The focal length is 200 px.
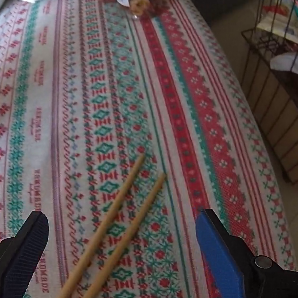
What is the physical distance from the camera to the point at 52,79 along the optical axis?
255 mm

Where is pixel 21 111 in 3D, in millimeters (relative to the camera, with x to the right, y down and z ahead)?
(-142, -42, 242)

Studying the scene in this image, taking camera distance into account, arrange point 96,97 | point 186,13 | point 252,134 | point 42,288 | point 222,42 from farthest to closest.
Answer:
point 222,42, point 186,13, point 96,97, point 252,134, point 42,288

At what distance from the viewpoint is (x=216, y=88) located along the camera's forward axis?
22.9 cm

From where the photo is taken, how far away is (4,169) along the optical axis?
215 mm

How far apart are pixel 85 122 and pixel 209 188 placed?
0.430 ft

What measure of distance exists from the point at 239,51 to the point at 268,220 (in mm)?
590

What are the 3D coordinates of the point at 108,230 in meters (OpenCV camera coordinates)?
(-0.031, 0.066, 0.186)

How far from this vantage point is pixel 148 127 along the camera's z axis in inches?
8.69

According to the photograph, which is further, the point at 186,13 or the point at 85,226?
the point at 186,13

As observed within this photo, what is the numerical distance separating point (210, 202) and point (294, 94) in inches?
11.41

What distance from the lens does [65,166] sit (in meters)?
0.21

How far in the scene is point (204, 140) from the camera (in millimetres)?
208

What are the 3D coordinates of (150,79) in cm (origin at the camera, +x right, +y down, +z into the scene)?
(0.2, -7.2, 24.2)

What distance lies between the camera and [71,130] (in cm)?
22.6

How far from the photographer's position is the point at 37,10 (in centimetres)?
31.5

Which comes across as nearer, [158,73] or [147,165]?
[147,165]

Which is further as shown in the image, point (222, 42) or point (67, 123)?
point (222, 42)

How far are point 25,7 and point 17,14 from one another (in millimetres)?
20

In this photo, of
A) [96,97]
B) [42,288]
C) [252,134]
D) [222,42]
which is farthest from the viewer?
[222,42]

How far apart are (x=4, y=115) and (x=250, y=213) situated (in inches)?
10.72

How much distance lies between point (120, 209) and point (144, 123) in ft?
0.27

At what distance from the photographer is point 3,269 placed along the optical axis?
6.2cm
